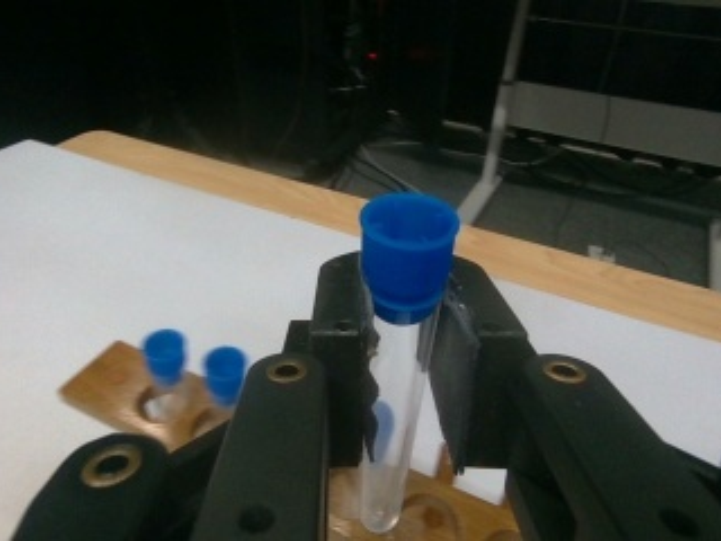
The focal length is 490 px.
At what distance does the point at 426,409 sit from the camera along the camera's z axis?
30.8cm

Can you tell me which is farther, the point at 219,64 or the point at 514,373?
the point at 219,64

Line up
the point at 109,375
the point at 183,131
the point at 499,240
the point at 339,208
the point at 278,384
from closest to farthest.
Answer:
1. the point at 278,384
2. the point at 109,375
3. the point at 499,240
4. the point at 339,208
5. the point at 183,131

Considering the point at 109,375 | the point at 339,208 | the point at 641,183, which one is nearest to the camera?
the point at 109,375

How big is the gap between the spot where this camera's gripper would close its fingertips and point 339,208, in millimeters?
430

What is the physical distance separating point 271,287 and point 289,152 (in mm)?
1363

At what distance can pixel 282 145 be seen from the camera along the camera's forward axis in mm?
1671

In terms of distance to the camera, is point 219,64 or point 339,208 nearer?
point 339,208

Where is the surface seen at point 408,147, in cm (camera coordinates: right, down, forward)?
(20.4, -52.2, 208.7)

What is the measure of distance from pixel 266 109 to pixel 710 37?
135.9 centimetres

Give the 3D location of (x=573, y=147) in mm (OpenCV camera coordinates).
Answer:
(885, -511, 2055)

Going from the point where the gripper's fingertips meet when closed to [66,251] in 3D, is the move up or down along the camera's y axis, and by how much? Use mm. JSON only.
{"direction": "up", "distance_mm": 24}

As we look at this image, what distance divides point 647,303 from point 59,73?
1.448 m

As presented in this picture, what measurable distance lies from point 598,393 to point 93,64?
162.6 cm

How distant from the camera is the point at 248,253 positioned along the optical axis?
43.5cm

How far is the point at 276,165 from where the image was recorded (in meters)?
1.721

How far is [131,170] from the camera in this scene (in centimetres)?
59.1

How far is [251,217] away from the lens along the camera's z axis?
481mm

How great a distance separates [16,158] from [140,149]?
0.140 meters

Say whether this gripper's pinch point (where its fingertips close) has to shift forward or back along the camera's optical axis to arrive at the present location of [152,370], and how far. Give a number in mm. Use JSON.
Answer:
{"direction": "forward", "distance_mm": 73}

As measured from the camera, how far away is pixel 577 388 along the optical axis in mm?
66

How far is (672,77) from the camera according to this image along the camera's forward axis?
61.65 inches

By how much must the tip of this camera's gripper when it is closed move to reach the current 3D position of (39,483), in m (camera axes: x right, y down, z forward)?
(-0.184, 0.112, 0.152)

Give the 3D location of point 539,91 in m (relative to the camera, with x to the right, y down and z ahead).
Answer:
(0.574, -0.575, 1.581)

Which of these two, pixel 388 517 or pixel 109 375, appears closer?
pixel 388 517

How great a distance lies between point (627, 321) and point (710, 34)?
1.553 m

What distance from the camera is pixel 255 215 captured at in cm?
48.6
